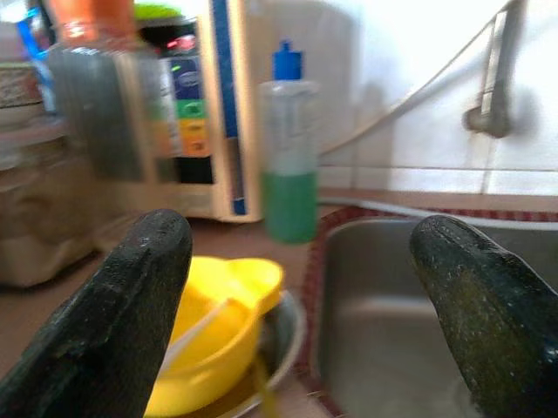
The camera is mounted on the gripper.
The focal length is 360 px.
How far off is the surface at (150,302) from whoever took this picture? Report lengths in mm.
70 millimetres.
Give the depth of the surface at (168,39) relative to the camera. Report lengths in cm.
33.6 centimetres.
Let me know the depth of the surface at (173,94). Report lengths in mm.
356 millimetres.
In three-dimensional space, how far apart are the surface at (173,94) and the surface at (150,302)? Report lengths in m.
0.329 metres.
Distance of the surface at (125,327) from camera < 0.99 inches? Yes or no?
No.
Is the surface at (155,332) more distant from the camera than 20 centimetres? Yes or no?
No.
